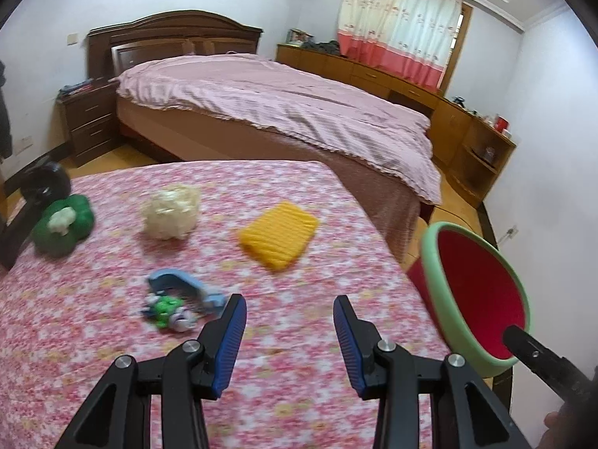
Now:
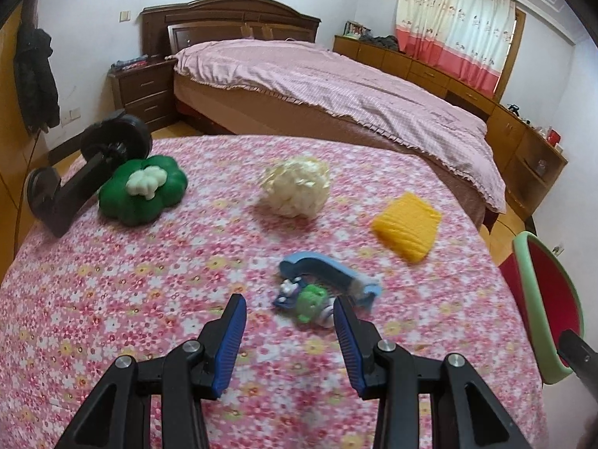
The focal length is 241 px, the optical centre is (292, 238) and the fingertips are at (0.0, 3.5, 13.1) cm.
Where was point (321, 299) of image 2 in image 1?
[171, 308]
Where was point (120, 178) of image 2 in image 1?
[46, 218]
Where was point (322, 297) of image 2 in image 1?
[172, 305]
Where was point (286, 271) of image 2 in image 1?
[154, 286]
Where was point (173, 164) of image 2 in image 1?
[85, 202]
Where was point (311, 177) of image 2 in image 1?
[169, 205]
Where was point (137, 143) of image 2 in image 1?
[59, 186]
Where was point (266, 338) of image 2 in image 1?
[135, 339]
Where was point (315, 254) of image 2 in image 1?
[173, 270]
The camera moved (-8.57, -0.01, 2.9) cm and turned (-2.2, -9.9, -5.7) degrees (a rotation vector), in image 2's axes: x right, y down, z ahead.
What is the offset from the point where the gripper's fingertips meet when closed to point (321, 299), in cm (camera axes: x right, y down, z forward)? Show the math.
In image 1: (171, 308)
Lens distortion: too large to triangulate
Depth ~ 14.6 cm
Right of the camera = (x - centre x) * depth / focal length = (321 - 292) * 14.6 / 241 = 1.8 cm
Down from the camera = (y - centre y) * depth / focal length = (299 - 238) * 14.6 / 241 = 3.7 cm
Offset = (right, down, depth) - fingertips = (1.8, 3.7, 14.6) - (0.0, 3.5, 13.1) = (1.8, 0.2, 1.5) cm
Between the fingers? maybe
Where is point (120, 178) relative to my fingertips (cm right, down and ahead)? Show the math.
In image 1: (46, 218)
Lens distortion: too large to triangulate
Depth ~ 18.4 cm
Right of the camera ~ -16.8 cm
Down from the camera ~ -5.8 cm
Offset = (right, down, depth) - fingertips = (-16.8, -5.8, 18.4) - (0.0, 3.5, 13.1) = (-16.8, -9.3, 5.3) cm
Between the fingers? no
